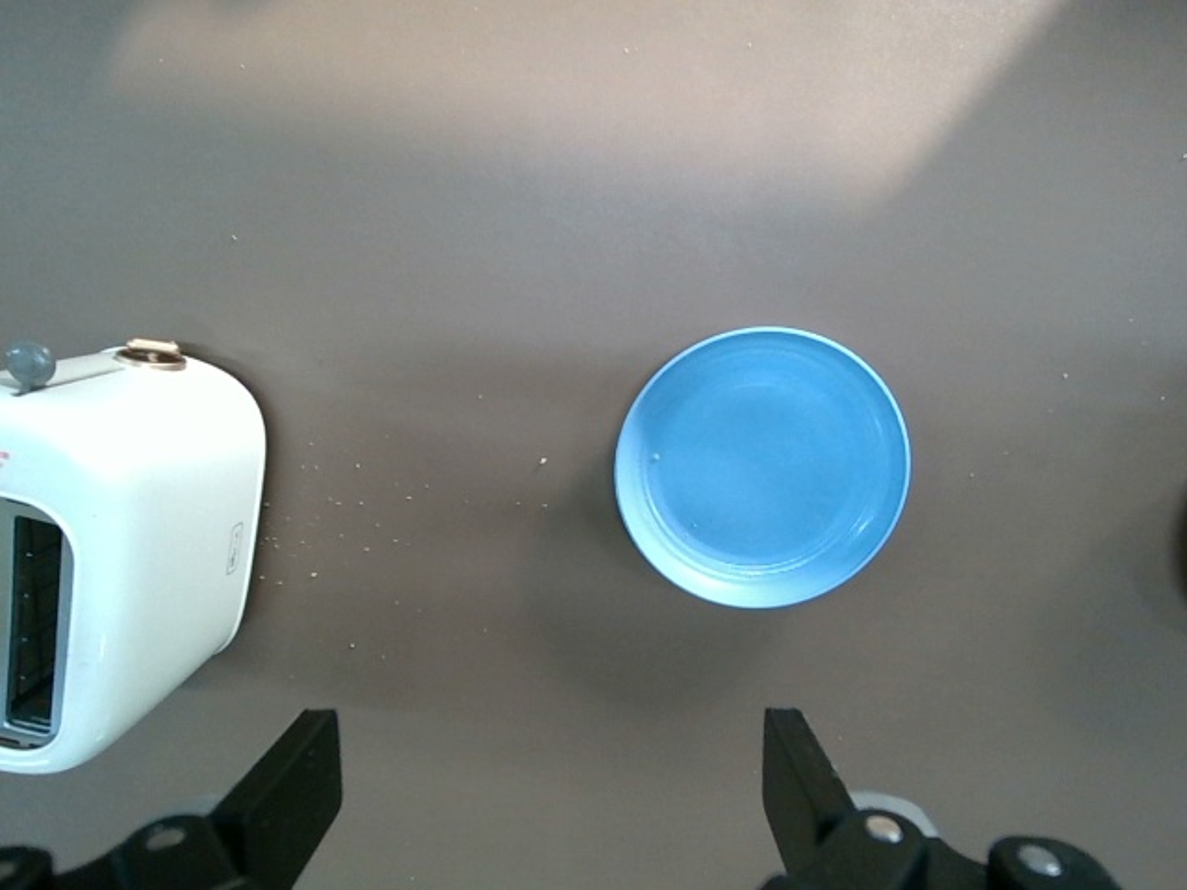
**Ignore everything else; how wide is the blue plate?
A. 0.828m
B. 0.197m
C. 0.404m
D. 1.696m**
B. 0.197m

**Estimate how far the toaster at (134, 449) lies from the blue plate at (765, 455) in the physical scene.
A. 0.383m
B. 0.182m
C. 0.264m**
A. 0.383m

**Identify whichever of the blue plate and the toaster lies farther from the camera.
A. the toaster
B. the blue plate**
B. the blue plate

